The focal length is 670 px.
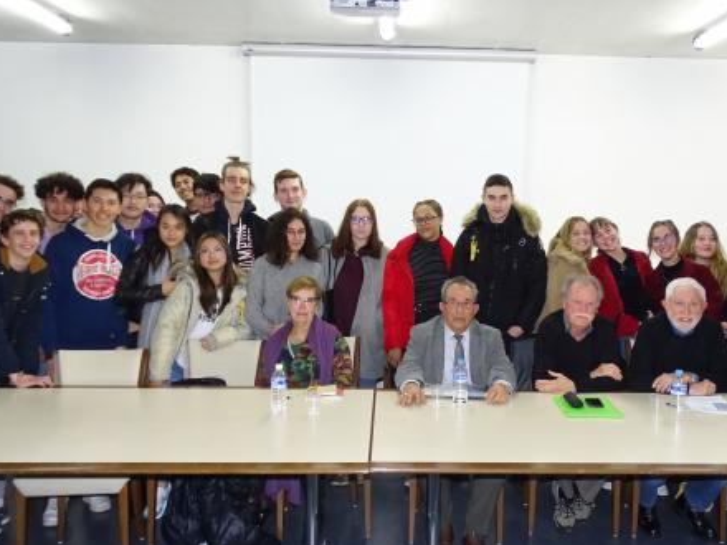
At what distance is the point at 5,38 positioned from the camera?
6272mm

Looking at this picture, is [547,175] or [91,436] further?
[547,175]

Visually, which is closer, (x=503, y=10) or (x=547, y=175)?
(x=503, y=10)

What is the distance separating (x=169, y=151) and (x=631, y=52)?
4433 millimetres

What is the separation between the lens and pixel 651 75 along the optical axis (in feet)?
20.7

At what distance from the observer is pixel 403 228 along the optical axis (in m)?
6.50

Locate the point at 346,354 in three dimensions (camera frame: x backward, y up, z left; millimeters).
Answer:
(-3373, -409, 83)

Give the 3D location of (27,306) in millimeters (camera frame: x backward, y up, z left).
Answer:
(-3267, -158, 1566)

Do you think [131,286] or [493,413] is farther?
[131,286]

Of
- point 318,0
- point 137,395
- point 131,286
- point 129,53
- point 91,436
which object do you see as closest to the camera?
point 91,436

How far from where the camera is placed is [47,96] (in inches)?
253

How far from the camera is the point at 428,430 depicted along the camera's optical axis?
249 cm

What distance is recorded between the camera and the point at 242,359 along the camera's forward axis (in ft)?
11.5

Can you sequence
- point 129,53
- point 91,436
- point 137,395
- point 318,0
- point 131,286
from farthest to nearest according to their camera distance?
point 129,53 → point 318,0 → point 131,286 → point 137,395 → point 91,436

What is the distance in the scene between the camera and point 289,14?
17.1ft

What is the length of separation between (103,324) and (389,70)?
371 cm

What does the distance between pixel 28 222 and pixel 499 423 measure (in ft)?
7.46

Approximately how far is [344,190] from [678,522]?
161 inches

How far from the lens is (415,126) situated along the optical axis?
6.31 meters

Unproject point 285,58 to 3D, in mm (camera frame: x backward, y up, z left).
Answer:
(-6204, 1959, 711)

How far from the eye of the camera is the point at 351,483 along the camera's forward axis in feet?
12.5

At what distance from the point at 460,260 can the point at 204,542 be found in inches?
81.0

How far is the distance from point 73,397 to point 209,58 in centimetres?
420
